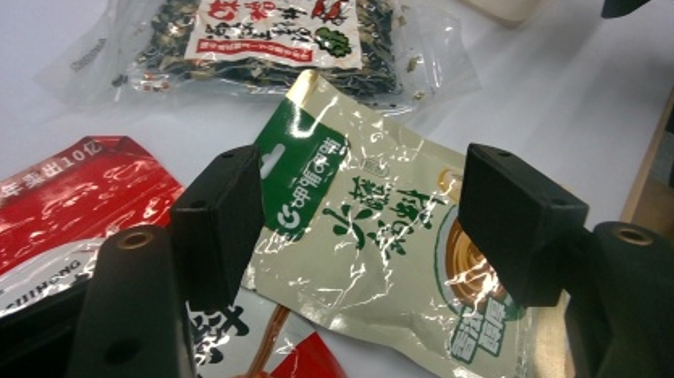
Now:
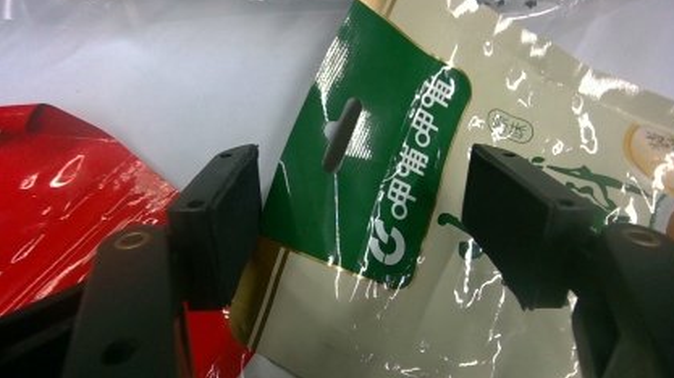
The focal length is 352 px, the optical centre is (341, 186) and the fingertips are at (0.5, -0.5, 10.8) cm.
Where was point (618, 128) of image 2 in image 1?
[436, 170]
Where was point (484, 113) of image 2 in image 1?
[358, 159]
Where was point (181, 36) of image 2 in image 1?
[199, 113]
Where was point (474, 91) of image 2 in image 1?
[352, 147]
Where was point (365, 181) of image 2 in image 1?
[282, 186]
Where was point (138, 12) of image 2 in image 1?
[178, 101]
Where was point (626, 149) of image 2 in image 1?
[439, 181]
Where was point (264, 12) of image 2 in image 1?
[246, 103]
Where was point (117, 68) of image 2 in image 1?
[163, 127]
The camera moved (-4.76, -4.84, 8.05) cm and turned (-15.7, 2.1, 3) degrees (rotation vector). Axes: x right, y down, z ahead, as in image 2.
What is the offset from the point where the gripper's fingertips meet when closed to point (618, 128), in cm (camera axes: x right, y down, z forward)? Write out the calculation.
In image 1: (436, 170)
Lens distortion: small
Corrected for the turn = (436, 170) rotated by (15.7, -2.1, -3) degrees = (423, 65)
Shift in x = 423 - 618 = -195 px
Pixels from centre = 423 - 341 = 82 px
Depth = (focal length * move right - pixels from centre * move ahead) / shift = (352 * (-4.76) - 82 * 8.05) / (-195) = (-1675.52 - 660.1) / (-195) = -2335.62 / (-195) = 12.0 cm
Right of the camera ~ 9.6 cm
Down from the camera ~ -2.0 cm
From the fingertips = (right, down, depth) - fingertips = (9.6, -2.0, 12.0) - (0.5, -0.5, 10.8) = (9.1, -1.5, 1.2) cm
Between the fingers? no
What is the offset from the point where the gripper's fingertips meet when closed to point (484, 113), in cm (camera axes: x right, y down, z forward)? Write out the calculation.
In image 1: (358, 159)
Lens distortion: small
Corrected for the turn = (358, 159) rotated by (15.7, -2.1, -3) degrees = (341, 57)
Shift in x = 341 - 484 = -143 px
Pixels from centre = 341 - 341 = 0 px
Depth = (focal length * move right - pixels from centre * move ahead) / shift = (352 * (-4.76) - 0 * 8.05) / (-143) = (-1675.52 - 0) / (-143) = -1675.52 / (-143) = 11.7 cm
Right of the camera = (x - centre x) * depth / focal length = (484 - 341) * 11.7 / 352 = 4.8 cm
Down from the camera = (y - centre y) * depth / focal length = (113 - 186) * 11.7 / 352 = -2.4 cm
From the fingertips = (right, down, depth) - fingertips = (4.8, -2.4, 11.7) - (0.5, -0.5, 10.8) = (4.3, -1.9, 0.9) cm
Between the fingers? maybe
